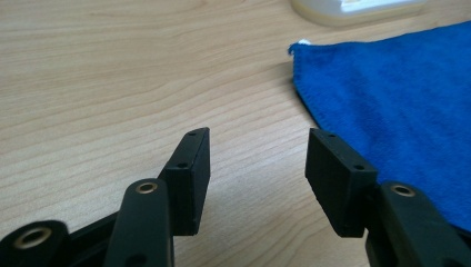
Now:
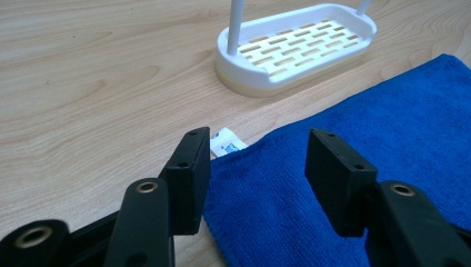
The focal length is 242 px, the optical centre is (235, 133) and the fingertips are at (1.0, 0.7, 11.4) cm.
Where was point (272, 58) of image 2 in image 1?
out of view
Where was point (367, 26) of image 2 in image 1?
out of view
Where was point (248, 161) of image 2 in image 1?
[325, 57]
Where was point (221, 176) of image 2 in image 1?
[305, 60]
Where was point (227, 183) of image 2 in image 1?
[309, 67]
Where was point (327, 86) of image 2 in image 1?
[387, 26]
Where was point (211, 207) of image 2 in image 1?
[298, 78]
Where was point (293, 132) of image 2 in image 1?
[359, 48]
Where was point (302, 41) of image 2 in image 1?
out of view
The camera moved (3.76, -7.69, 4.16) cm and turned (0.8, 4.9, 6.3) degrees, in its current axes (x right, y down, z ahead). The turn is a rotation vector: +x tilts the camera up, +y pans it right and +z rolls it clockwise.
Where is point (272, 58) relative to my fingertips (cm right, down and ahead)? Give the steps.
Same point in image 1: out of view, so can't triangulate
Estimated depth: about 20.3 cm
Right of the camera = (x - centre x) * depth / focal length = (272 - 235) * 20.3 / 242 = 3.1 cm
Down from the camera = (y - centre y) * depth / focal length = (58 - 133) * 20.3 / 242 = -6.3 cm
From the fingertips = (right, down, depth) - fingertips = (3.1, -6.3, 20.3) - (1.0, 0.7, 11.4) = (2.1, -7.0, 8.9) cm
Between the fingers? no
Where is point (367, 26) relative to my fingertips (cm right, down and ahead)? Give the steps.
Same point in image 1: out of view, so can't triangulate
Estimated depth: about 23.3 cm
Right of the camera: about 12.8 cm
Down from the camera: about -10.5 cm
From the fingertips = (right, down, depth) - fingertips = (12.8, -10.5, 23.3) - (1.0, 0.7, 11.4) = (11.8, -11.2, 11.9) cm
Between the fingers? no
